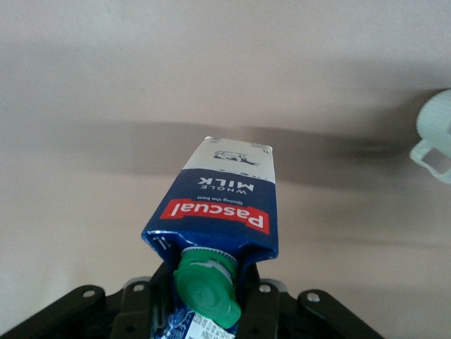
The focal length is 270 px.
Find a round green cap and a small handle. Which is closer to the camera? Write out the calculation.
Round green cap: pixel (204, 277), depth: about 11.9 cm
Small handle: pixel (423, 147), depth: about 36.1 cm
Compare the depths: 11.9 < 36.1
Closer to the camera: round green cap
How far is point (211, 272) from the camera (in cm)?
11.8
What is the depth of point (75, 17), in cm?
33.8
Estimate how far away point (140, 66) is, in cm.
35.9
